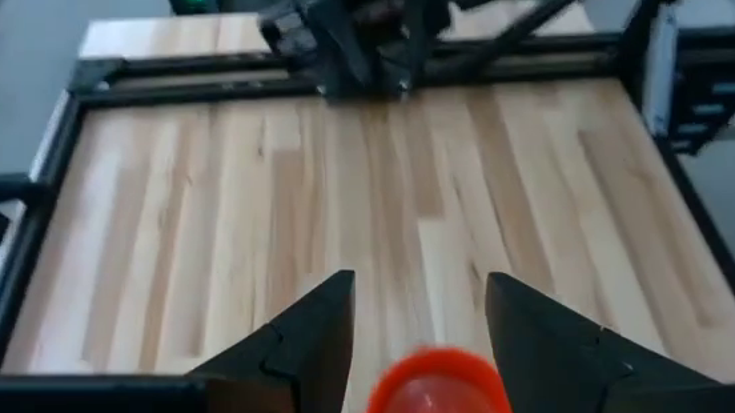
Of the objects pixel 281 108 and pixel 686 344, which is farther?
pixel 281 108

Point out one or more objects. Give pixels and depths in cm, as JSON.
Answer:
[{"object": "red bowl", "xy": [436, 400], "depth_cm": 33.7}]

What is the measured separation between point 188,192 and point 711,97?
749 millimetres

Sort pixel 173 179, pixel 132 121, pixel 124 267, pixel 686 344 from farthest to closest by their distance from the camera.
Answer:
pixel 132 121 → pixel 173 179 → pixel 124 267 → pixel 686 344

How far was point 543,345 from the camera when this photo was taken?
0.234 feet

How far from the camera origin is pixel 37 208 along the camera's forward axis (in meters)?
0.486

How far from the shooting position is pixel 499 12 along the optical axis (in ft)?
2.143

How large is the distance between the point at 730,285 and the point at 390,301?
0.354 metres

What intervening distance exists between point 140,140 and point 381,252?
1.109ft

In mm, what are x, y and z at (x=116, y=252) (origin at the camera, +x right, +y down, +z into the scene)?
(-268, 49, 471)

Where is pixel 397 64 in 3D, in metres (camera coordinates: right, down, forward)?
(0.039, -0.178, 0.545)

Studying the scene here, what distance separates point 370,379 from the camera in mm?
395

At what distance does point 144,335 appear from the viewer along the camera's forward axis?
1.391 ft

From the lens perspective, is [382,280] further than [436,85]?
No

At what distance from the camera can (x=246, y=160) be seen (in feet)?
1.747

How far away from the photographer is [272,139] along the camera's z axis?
21.62 inches

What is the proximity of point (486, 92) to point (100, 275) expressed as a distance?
0.508 m

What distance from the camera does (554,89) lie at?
0.580 metres
